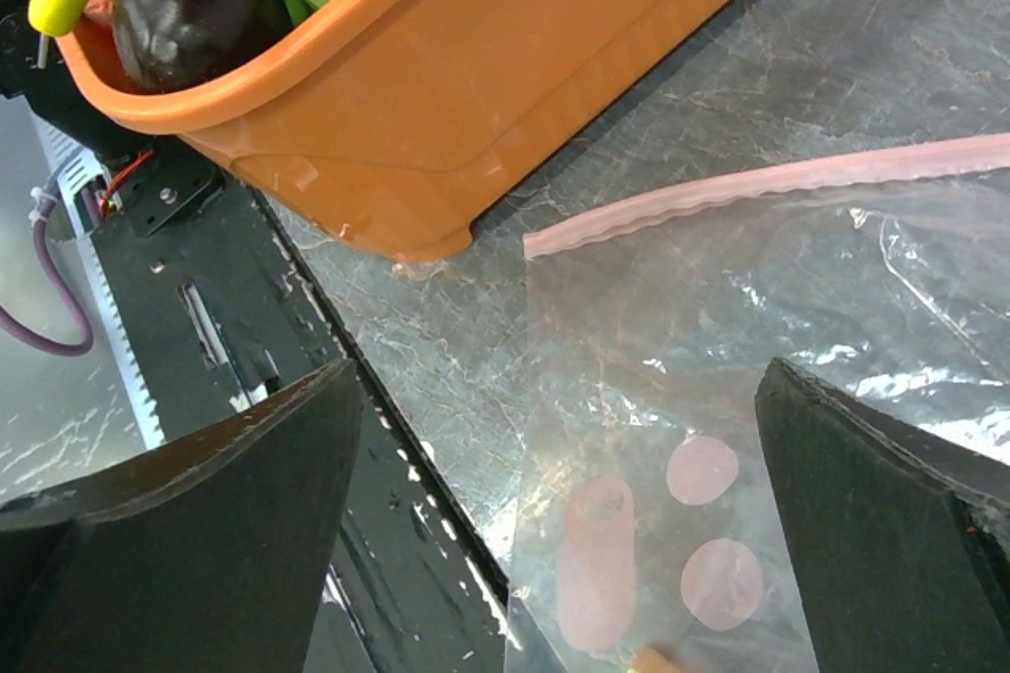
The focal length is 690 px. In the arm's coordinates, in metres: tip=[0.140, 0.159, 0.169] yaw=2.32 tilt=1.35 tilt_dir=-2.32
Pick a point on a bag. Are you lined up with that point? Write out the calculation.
Bag: at (848, 324)
Going straight down, the gripper lands at: (685, 494)
Gap right in the image ≈ 0.076 m
Gap up in the image ≈ 0.069 m
Image right, in the arm's axes = (cos(yaw), sin(yaw)) = (cos(2.32), sin(2.32)) = (-0.681, 0.732)
Image up, in the arm's axes = (-sin(yaw), cos(yaw)) = (-0.732, -0.681)
Move = gap right × image right + gap up × image up = 0.076 × (-0.681, 0.732) + 0.069 × (-0.732, -0.681) = (-0.102, 0.009) m
Goal = tip + move = (0.140, 0.159) + (-0.102, 0.009) = (0.038, 0.168) m
Distance to move = √((-0.102)² + 0.009²) = 0.102 m
Lined up (within 0.02 m)? 0.102 ≥ 0.02, so no
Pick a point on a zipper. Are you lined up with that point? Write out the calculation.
Zipper: at (801, 178)
Going straight down, the gripper lands at: (685, 494)
Gap right in the image ≈ 0.068 m
Gap up in the image ≈ 0.145 m
Image right, in the arm's axes = (cos(yaw), sin(yaw)) = (cos(2.32), sin(2.32)) = (-0.681, 0.732)
Image up, in the arm's axes = (-sin(yaw), cos(yaw)) = (-0.732, -0.681)
Move = gap right × image right + gap up × image up = 0.068 × (-0.681, 0.732) + 0.145 × (-0.732, -0.681) = (-0.152, -0.049) m
Goal = tip + move = (0.140, 0.159) + (-0.152, -0.049) = (-0.012, 0.110) m
Distance to move = √((-0.152)² + (-0.049)²) = 0.160 m
Lined up (within 0.02 m)? 0.160 ≥ 0.02, so no
